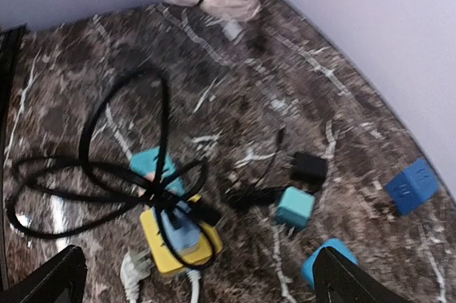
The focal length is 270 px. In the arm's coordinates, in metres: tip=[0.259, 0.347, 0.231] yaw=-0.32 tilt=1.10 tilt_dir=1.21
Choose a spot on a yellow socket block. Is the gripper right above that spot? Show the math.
Yellow socket block: pixel (168, 265)
Spot straight below the gripper: (187, 293)
Gap right in the picture ≈ -0.019 m
Gap up in the picture ≈ 0.020 m
Picture right, in the arm's axes = (cos(yaw), sin(yaw)) = (cos(-0.32), sin(-0.32)) = (0.949, -0.315)
Picture up, in the arm's axes = (-sin(yaw), cos(yaw)) = (0.315, 0.949)
Move = gap right * picture right + gap up * picture up = -0.019 * (0.949, -0.315) + 0.020 * (0.315, 0.949) = (-0.012, 0.025) m
Goal = tip + move = (0.259, 0.347) + (-0.012, 0.025) = (0.247, 0.372) m
Length of the move = sqrt((-0.012)^2 + 0.025^2) = 0.028 m
Lined up (within 0.02 m)? 0.028 >= 0.02, so no
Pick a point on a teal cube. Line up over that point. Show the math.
Teal cube: pixel (297, 202)
Spot straight below the gripper: (187, 293)
Gap right in the picture ≈ 0.134 m
Gap up in the picture ≈ 0.102 m
Picture right, in the arm's axes = (cos(yaw), sin(yaw)) = (cos(-0.32), sin(-0.32)) = (0.949, -0.315)
Picture up, in the arm's axes = (-sin(yaw), cos(yaw)) = (0.315, 0.949)
Move = gap right * picture right + gap up * picture up = 0.134 * (0.949, -0.315) + 0.102 * (0.315, 0.949) = (0.159, 0.055) m
Goal = tip + move = (0.259, 0.347) + (0.159, 0.055) = (0.418, 0.402) m
Length of the move = sqrt(0.159^2 + 0.055^2) = 0.168 m
Lined up to begin with (within 0.02 m)? 0.168 >= 0.02, so no
